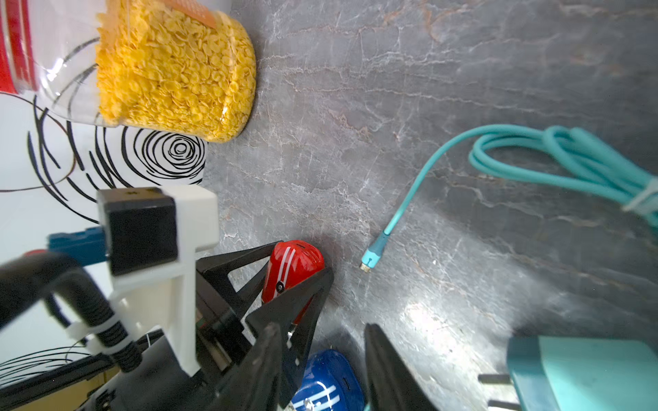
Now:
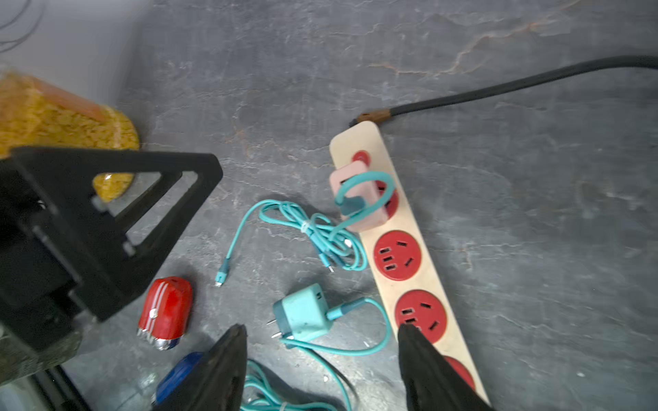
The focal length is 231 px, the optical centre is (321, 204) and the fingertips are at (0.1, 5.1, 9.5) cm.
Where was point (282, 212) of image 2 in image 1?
[555, 153]
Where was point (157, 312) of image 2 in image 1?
[285, 285]
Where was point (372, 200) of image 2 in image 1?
out of view
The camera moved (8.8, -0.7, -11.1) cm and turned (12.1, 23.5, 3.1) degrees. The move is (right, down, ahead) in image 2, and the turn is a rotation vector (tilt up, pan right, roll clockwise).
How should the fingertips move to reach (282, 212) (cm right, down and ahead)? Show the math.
Same point in image 1: (555, 153)
Lens distortion: small
Without the rotation = (555, 153) rotated by (-12.1, -23.5, -3.1) degrees = (410, 202)
Disparity in x = 410 - 282 = 128 px
Pixels from centre = 410 - 321 = 89 px
Depth = (focal length · move right - pixels from centre · move ahead) / disparity = (231 · 8.8 - 89 · (-11.1)) / 128 = (2032.8 - (-987.9)) / 128 = 3020.7 / 128 = 23.6 cm
Right of the camera = (x - centre x) · depth / focal length = (282 - 321) · 23.6 / 231 = -4.0 cm
Down from the camera = (y - centre y) · depth / focal length = (212 - 204) · 23.6 / 231 = 0.8 cm
From the fingertips = (right, down, depth) - fingertips = (-4.0, 0.8, 23.6) - (0.1, 5.1, 9.5) = (-4.1, -4.3, 14.1) cm
Between the fingers? no
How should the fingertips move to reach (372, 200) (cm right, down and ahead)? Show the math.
Same point in image 1: out of view, so can't triangulate
Depth by eye ≈ 14.6 cm
Right of the camera = (x - centre x) · depth / focal length = (372 - 321) · 14.6 / 231 = 3.2 cm
Down from the camera = (y - centre y) · depth / focal length = (200 - 204) · 14.6 / 231 = -0.3 cm
From the fingertips = (right, down, depth) - fingertips = (3.2, -0.3, 14.6) - (0.1, 5.1, 9.5) = (3.1, -5.4, 5.1) cm
Between the fingers? no
